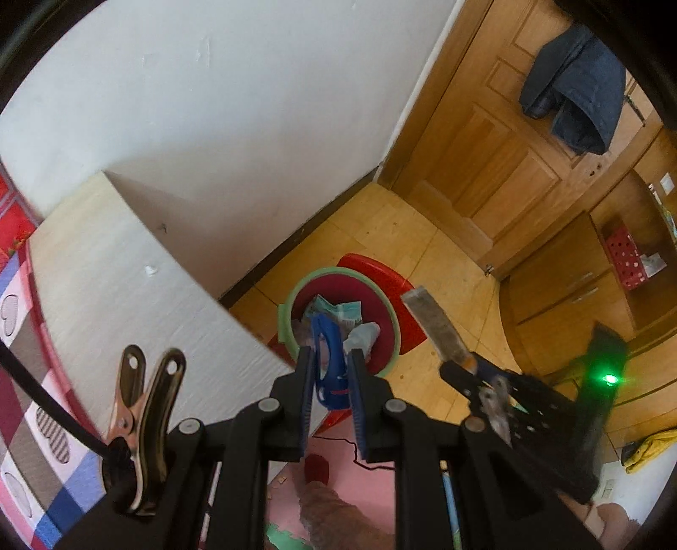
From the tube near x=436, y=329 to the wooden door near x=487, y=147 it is 45.4 inches.
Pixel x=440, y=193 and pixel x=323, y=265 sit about 29.8 inches from each other.
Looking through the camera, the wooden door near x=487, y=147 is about 35.0 inches away.
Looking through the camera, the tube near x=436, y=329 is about 8.2 inches away.
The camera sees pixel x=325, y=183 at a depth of 37.0 inches.
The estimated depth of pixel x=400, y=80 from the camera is 29.1 inches.
